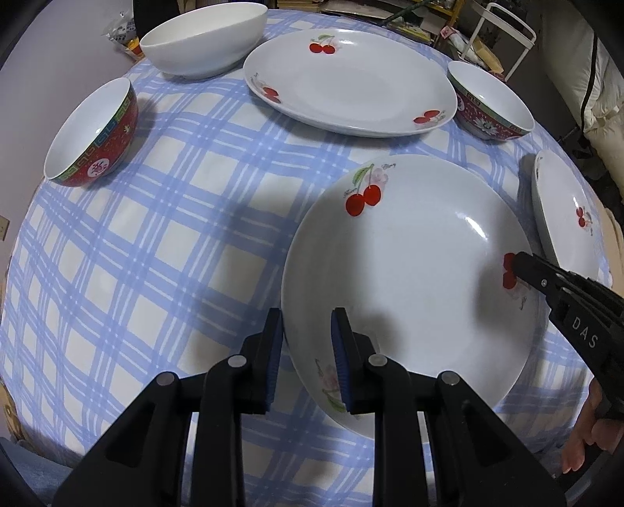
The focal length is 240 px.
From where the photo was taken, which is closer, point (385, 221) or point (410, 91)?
point (385, 221)

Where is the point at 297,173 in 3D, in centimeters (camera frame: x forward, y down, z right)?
(15.6, -5.4, -0.7)

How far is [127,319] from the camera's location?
0.128 m

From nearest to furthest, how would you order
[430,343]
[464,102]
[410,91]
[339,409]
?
[339,409]
[430,343]
[464,102]
[410,91]

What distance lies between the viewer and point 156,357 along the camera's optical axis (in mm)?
124

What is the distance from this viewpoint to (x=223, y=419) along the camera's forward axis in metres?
0.052

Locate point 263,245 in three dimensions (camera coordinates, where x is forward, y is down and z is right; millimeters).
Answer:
(144, -5, -27)

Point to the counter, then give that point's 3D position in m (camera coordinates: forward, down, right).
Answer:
(156,234), at (0.144, -0.013, -0.106)

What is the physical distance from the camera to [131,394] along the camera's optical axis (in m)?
0.113

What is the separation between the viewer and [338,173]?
6.19 inches

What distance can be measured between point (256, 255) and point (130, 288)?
0.317ft

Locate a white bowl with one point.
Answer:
(203, 39)

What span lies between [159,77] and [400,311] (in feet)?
1.115

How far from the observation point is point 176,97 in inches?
6.78

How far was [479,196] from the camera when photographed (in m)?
0.140

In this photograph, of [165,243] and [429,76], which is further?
[429,76]

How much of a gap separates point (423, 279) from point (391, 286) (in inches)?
0.94

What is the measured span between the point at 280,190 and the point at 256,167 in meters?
0.026

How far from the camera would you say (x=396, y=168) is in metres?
0.141

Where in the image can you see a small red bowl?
[92,133]
